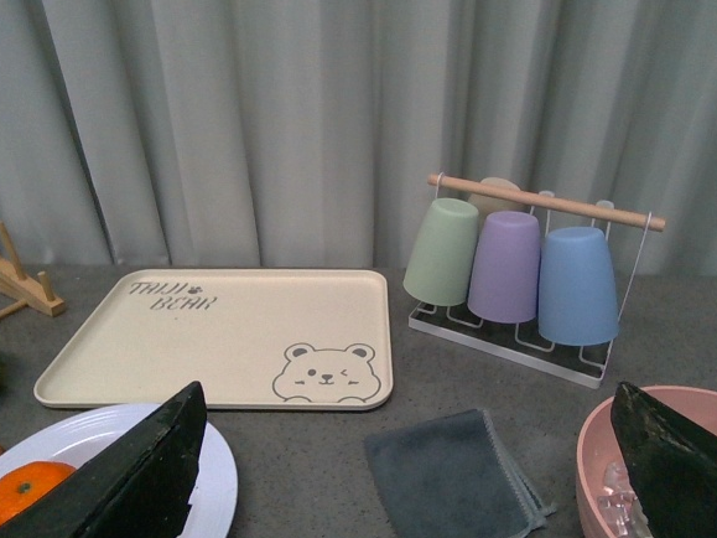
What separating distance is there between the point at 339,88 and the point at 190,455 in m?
0.602

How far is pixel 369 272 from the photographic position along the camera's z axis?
724mm

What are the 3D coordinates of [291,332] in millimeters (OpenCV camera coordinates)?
(-83, 80, 614)

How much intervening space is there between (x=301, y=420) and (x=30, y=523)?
1.466 feet

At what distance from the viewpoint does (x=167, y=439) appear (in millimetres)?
78

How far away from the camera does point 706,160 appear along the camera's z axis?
0.675 metres

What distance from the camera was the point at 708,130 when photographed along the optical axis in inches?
25.52

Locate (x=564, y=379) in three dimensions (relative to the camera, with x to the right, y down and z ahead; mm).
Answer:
(227, 123, 540)

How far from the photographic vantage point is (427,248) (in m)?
0.553

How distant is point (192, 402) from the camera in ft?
0.292

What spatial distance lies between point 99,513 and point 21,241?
2.806 ft

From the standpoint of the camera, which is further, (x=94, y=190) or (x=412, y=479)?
(x=94, y=190)

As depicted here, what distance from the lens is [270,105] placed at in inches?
25.55

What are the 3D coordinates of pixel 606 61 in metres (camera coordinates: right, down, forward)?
(0.311, -0.260, 0.622)

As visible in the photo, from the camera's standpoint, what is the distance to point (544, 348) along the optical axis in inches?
22.46

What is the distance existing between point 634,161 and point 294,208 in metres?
0.494

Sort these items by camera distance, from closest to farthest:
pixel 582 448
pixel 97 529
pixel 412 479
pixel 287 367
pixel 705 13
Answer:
pixel 97 529 < pixel 582 448 < pixel 412 479 < pixel 287 367 < pixel 705 13

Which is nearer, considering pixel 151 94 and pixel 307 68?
pixel 307 68

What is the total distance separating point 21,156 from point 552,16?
724 mm

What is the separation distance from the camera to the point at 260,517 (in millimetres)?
395

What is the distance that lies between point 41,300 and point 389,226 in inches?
19.18

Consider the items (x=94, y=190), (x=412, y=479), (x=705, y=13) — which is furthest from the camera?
(x=94, y=190)
